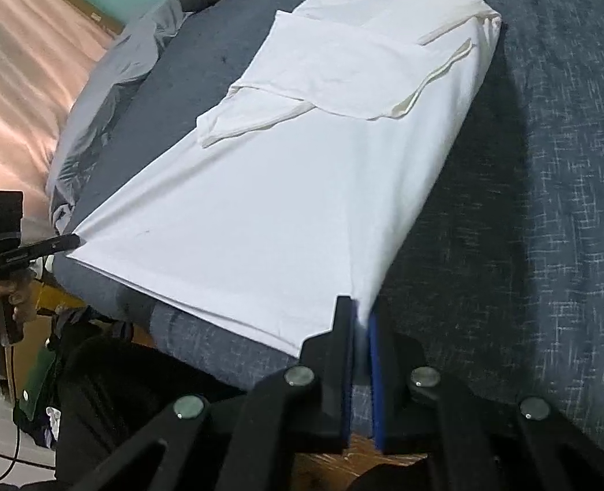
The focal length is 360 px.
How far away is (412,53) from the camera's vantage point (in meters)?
0.354

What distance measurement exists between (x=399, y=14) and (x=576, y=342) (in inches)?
17.66

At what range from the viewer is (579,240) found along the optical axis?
19.2cm

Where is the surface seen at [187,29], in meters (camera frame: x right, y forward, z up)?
(-0.467, 1.131, 0.790)

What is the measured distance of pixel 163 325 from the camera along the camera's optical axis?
44.8 centimetres

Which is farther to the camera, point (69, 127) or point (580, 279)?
point (69, 127)

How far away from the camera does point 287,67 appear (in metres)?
0.498

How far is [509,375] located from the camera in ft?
0.628

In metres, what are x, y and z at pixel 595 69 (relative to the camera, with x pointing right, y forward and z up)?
(0.266, 0.220, 0.162)

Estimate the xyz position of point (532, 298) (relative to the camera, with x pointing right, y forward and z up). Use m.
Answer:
(0.150, 0.202, -0.038)

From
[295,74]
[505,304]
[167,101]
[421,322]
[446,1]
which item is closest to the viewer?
[505,304]

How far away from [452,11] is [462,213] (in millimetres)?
273

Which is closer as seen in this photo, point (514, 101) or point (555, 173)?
point (555, 173)

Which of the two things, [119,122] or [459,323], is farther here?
[119,122]

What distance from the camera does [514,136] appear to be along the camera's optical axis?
0.258 m

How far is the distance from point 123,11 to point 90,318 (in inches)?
62.16

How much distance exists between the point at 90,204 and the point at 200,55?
0.533 meters

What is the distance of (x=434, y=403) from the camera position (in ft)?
0.232

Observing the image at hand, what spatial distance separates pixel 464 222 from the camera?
26.0 centimetres

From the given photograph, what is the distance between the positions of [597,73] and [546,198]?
0.499 feet

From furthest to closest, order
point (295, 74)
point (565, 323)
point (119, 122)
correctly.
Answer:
1. point (119, 122)
2. point (295, 74)
3. point (565, 323)

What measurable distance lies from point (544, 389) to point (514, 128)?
0.710ft

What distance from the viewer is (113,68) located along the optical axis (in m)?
1.254
